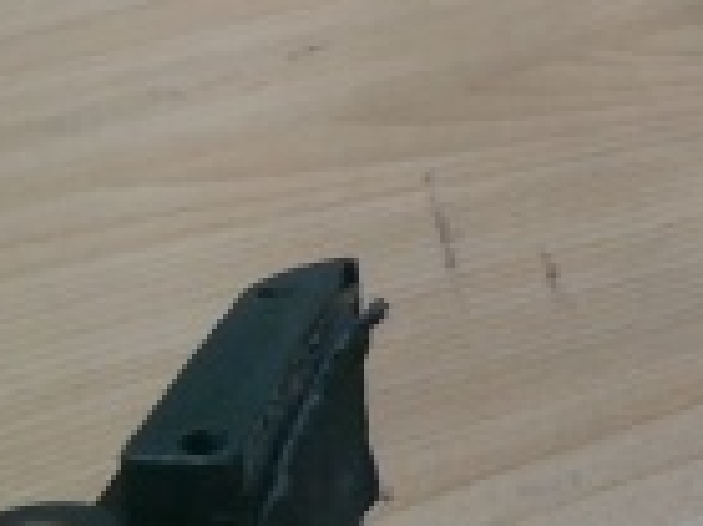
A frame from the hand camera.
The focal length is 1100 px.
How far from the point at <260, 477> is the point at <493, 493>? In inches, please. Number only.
5.8
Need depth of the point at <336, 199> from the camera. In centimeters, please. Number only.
26.8
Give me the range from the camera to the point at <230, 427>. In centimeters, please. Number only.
7.6
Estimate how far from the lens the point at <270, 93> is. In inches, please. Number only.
11.5
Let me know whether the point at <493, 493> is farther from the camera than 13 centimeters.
Yes.
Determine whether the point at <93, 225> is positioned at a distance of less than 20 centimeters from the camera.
No.
